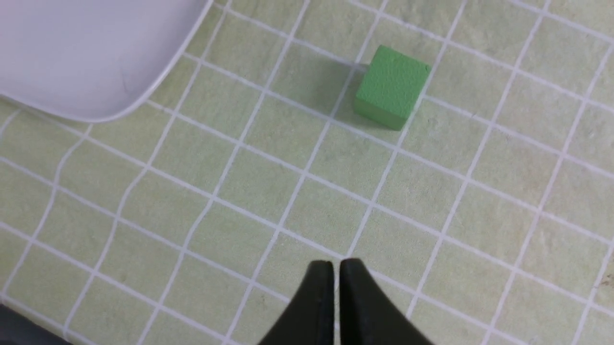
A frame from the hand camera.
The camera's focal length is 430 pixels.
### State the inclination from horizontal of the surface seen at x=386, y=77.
0°.

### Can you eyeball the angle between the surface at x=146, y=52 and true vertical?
82°.

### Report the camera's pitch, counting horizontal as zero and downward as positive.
81°.

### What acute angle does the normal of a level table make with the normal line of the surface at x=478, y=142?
0°.

